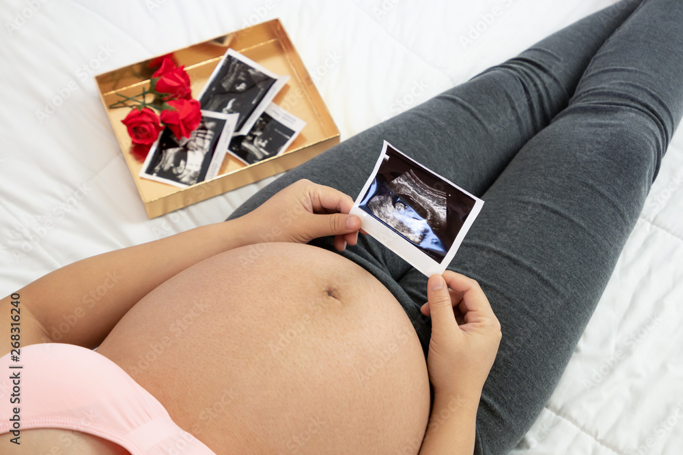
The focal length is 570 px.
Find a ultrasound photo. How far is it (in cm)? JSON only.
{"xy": [416, 204], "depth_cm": 51.4}
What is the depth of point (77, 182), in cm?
70.3
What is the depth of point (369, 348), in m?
0.462
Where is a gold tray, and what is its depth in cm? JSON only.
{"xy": [199, 72], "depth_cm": 80.7}
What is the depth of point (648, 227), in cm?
67.7
